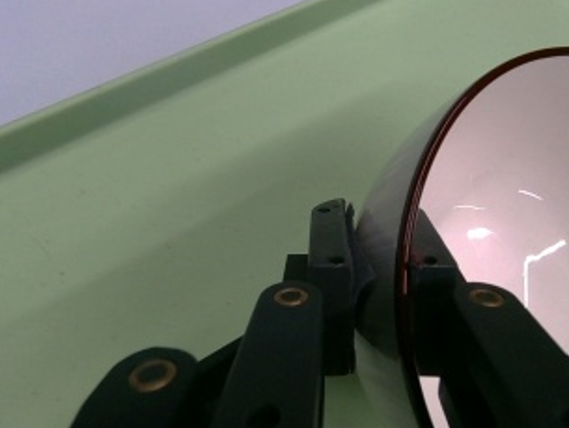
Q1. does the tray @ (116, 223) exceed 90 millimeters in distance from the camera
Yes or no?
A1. yes

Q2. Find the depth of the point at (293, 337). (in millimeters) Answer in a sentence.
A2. The point at (293, 337) is at a depth of 60 millimeters.

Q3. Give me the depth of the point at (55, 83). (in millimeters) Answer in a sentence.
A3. The camera is separated from the point at (55, 83) by 143 millimeters.

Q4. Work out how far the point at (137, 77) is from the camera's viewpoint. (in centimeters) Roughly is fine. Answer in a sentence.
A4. The depth of the point at (137, 77) is 14 centimeters.

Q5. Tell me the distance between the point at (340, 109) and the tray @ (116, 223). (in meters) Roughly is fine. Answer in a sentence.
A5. The distance of the point at (340, 109) from the tray @ (116, 223) is about 0.09 meters.

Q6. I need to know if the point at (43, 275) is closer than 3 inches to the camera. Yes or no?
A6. no

